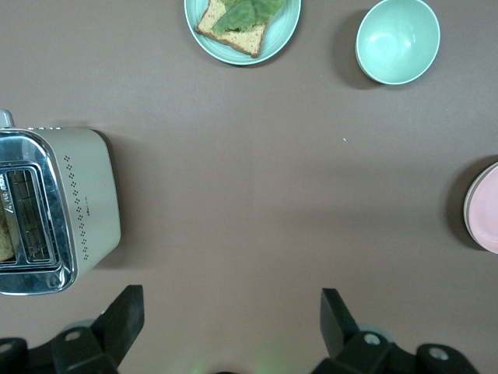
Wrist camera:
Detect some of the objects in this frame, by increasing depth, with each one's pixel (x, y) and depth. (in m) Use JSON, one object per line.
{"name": "white chrome toaster", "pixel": [59, 216], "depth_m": 0.430}
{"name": "bread slice", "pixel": [6, 247], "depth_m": 0.445}
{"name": "bread slice", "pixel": [250, 42], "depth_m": 0.517}
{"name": "mint green bowl", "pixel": [397, 41], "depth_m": 0.523}
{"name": "mint green plate", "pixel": [283, 24], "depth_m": 0.525}

